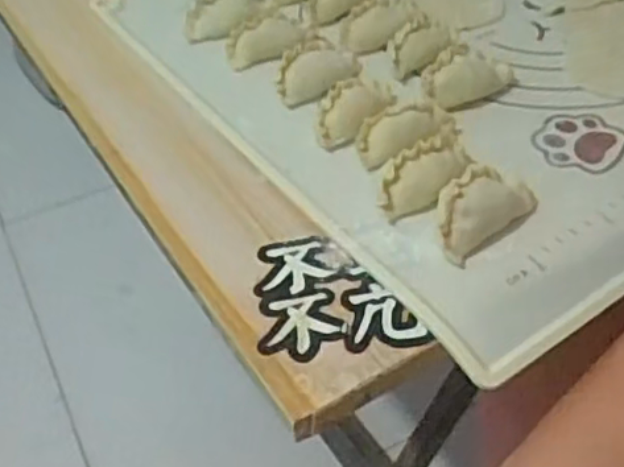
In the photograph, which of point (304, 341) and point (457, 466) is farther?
point (457, 466)

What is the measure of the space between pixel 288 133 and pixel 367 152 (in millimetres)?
52

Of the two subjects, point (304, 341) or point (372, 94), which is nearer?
point (304, 341)

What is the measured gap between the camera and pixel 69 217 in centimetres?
121.5

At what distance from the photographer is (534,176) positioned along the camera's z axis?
40.7 centimetres

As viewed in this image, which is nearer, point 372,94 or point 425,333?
point 425,333

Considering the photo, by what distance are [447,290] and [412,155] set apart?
0.08 metres

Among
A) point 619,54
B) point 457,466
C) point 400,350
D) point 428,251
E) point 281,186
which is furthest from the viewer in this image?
point 457,466

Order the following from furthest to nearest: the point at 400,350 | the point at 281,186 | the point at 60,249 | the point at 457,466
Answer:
the point at 60,249 → the point at 457,466 → the point at 281,186 → the point at 400,350

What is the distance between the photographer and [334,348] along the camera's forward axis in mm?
340

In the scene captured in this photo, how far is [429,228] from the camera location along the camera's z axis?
0.39 metres

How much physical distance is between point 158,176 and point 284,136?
0.07m

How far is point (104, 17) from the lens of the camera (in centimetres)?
55.4

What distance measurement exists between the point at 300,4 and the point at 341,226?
214mm

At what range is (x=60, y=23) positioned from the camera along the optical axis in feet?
1.78

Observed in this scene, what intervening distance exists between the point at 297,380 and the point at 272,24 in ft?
0.84

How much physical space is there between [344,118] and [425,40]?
8.5 cm

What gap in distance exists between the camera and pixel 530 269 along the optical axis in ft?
1.18

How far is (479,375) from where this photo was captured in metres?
0.33

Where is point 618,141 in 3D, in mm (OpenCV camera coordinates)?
(165, -50, 421)

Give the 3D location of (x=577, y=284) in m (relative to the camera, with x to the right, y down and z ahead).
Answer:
(0.122, 0.023, 0.359)

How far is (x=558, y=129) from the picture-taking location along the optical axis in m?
0.44

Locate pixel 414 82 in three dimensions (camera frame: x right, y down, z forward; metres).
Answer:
(0.060, -0.089, 0.467)
